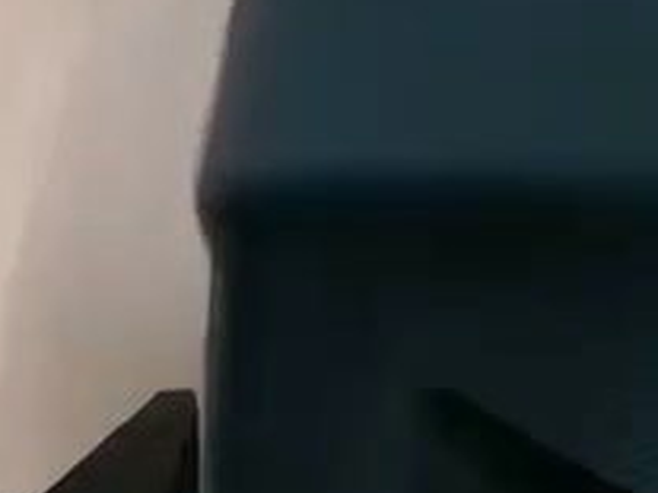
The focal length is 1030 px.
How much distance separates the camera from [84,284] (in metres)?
0.142

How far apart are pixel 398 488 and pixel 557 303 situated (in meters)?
0.031

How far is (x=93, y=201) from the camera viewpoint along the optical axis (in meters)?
0.143

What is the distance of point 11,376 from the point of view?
0.142 m

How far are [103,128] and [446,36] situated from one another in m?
0.048

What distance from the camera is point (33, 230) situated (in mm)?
143

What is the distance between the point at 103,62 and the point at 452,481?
82mm

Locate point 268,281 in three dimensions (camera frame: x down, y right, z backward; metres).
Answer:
(0.005, -0.009, -0.137)

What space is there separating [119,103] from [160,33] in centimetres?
1.1

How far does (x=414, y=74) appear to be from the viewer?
0.136m

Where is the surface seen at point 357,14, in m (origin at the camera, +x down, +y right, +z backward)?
(-0.030, 0.003, -0.137)

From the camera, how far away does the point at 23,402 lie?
0.467ft

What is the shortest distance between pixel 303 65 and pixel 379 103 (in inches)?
0.45

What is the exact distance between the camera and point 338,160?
0.446 ft

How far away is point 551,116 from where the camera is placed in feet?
0.443

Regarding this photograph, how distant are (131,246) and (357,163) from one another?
3.4 centimetres

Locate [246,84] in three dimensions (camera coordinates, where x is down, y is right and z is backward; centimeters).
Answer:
(-2.2, -1.2, -13.9)

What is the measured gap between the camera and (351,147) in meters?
0.136
